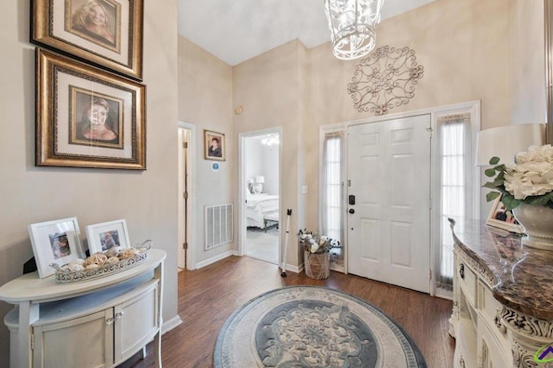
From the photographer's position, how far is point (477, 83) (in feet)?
7.16

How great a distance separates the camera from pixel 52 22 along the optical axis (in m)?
1.35

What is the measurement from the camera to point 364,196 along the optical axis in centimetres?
284

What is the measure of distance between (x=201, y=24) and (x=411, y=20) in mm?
2610

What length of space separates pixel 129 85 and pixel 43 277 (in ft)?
4.46

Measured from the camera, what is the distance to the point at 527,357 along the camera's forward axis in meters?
0.52

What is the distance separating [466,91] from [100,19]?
3306 mm

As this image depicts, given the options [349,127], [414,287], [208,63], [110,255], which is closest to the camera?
[110,255]

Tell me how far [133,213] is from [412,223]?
2.87 metres

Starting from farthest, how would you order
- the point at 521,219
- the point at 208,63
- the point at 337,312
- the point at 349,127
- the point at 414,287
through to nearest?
the point at 208,63 > the point at 349,127 > the point at 414,287 > the point at 337,312 > the point at 521,219

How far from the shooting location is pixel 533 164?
2.75 feet

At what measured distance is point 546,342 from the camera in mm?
496

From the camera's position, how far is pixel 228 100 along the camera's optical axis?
3844 millimetres

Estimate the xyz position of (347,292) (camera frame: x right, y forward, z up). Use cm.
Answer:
(85, 250, -129)

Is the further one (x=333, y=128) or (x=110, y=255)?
(x=333, y=128)

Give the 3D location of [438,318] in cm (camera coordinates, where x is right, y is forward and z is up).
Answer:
(156, 198, -129)

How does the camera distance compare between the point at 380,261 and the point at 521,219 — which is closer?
the point at 521,219

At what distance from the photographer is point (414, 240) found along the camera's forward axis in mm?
2491

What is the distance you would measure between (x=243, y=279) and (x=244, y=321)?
896 mm

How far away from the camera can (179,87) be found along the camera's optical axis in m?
3.06

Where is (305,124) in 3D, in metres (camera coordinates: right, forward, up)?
(0.46, 3.33, 0.92)

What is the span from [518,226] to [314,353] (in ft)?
5.25

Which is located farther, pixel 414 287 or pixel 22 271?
pixel 414 287
